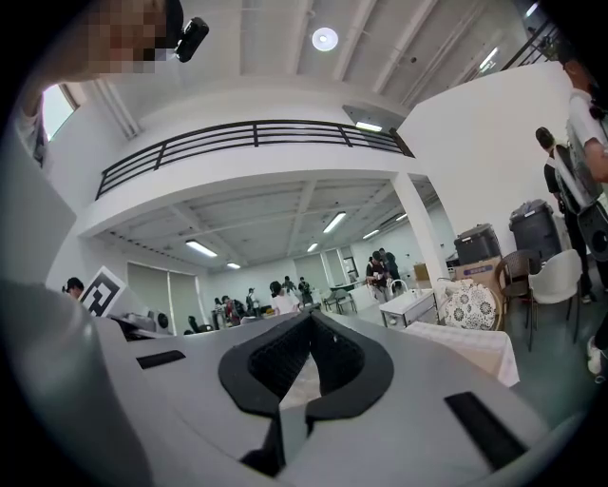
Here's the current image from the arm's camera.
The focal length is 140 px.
| deeper object, point (x=354, y=194) vs point (x=308, y=167) | Point (x=354, y=194). |
| point (x=415, y=224) distance to camera | 1.9 metres. |
| camera depth of point (x=422, y=181) | 2.4 metres. |
| depth to point (x=423, y=283) | 4.2 metres. |
| range to point (x=418, y=165) | 2.2 metres. |
| camera-to-point (x=296, y=177) distance | 1.6 metres. |
| point (x=415, y=224) ↔ point (x=423, y=283) distance | 3.8 metres. |
| line length point (x=308, y=167) to point (x=422, y=181) | 2.6 metres. |
